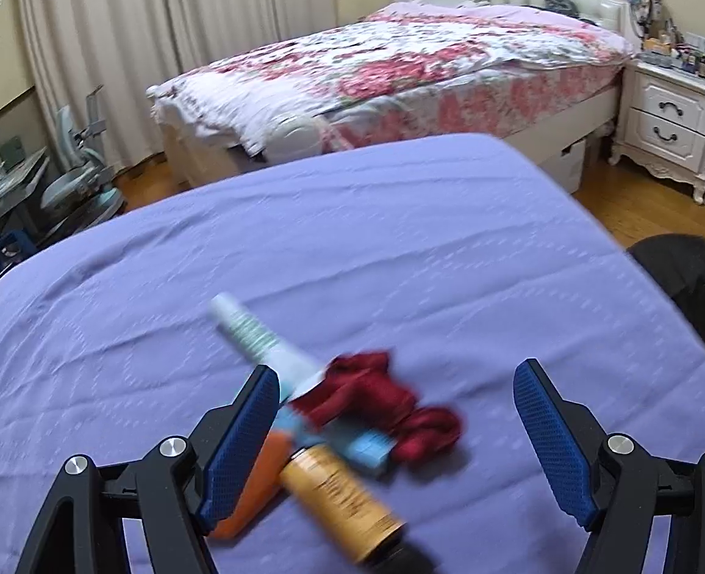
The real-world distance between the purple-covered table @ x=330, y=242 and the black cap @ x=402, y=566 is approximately 21.5 centimeters.
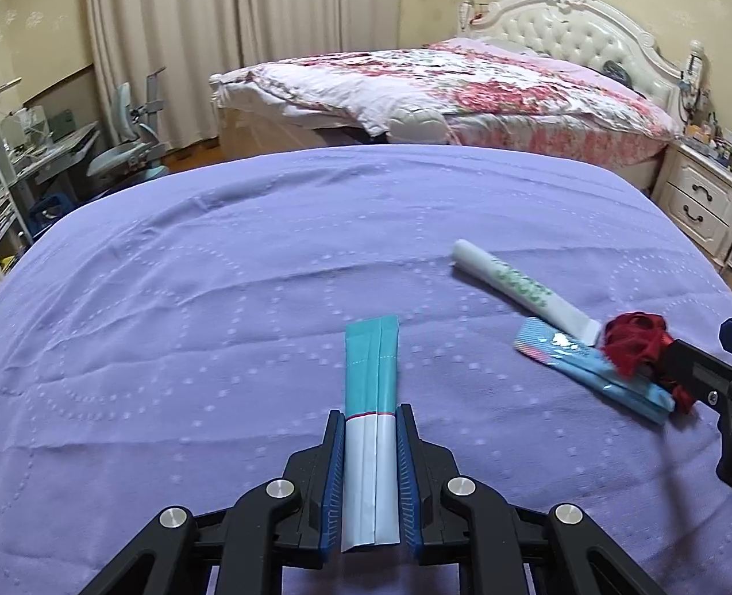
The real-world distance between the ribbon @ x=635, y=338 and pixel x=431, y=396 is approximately 10.2 centimeters.
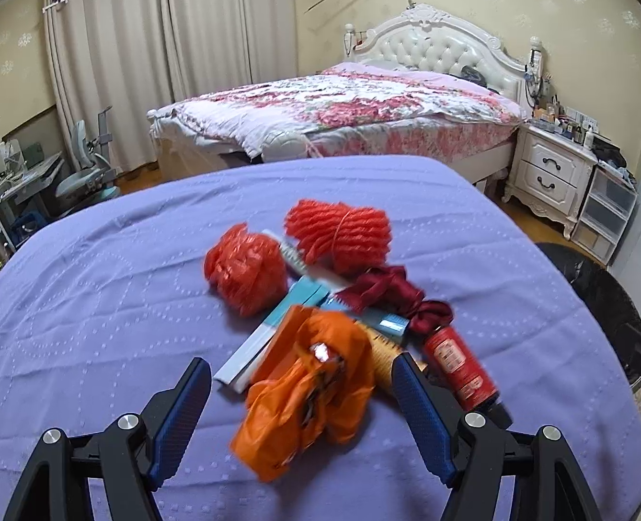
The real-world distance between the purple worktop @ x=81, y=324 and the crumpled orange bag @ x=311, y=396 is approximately 21.6 centimeters.
